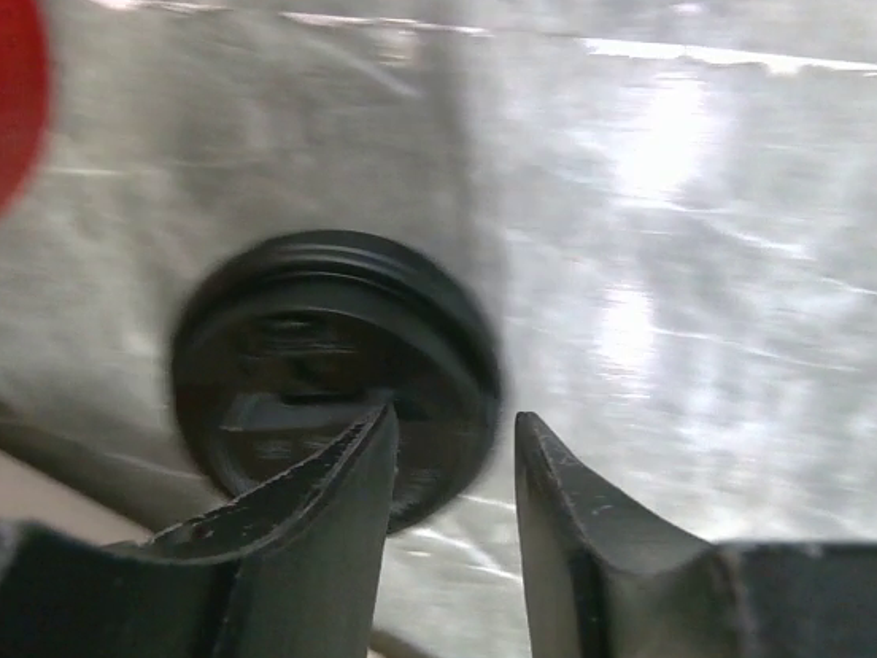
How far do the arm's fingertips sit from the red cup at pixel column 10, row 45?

It's 118 mm.

